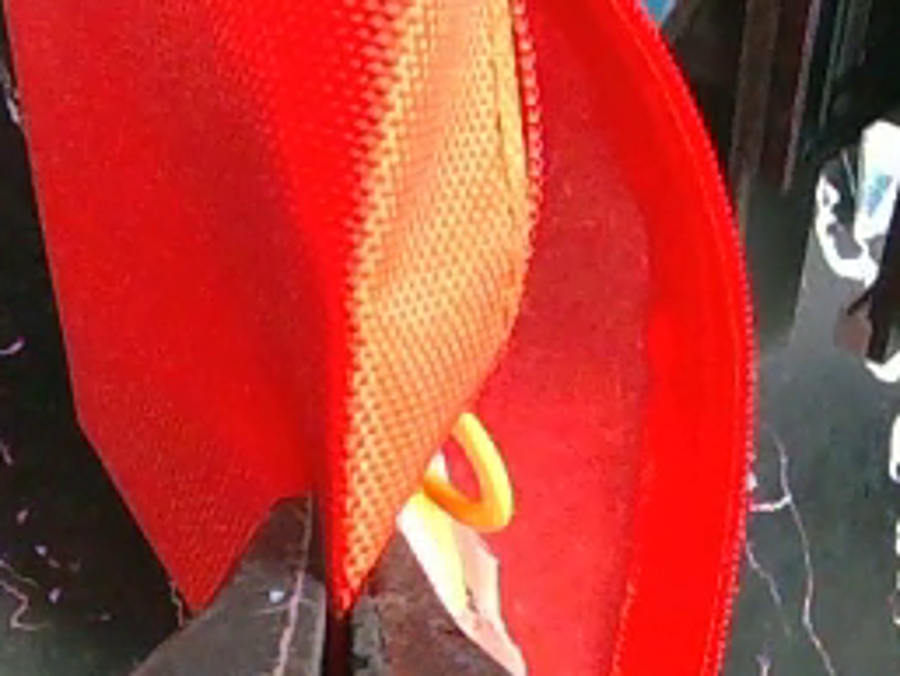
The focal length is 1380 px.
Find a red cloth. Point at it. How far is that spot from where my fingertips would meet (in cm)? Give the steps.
Where the fingertips would meet: at (339, 541), depth ≈ 14.9 cm
Red cloth: at (376, 180), depth ≈ 11.0 cm
Forward = object depth - fingertip depth = 11.0 - 14.9 = -3.9 cm
Right of the fingertips ≈ 0.3 cm
Down from the fingertips ≈ -3.4 cm
Distance = √(forward² + right² + down²) = √((-3.9)² + 0.3² + (-3.4)²) = 5.2 cm
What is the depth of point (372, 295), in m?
0.114
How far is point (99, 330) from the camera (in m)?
0.168
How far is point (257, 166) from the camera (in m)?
0.119
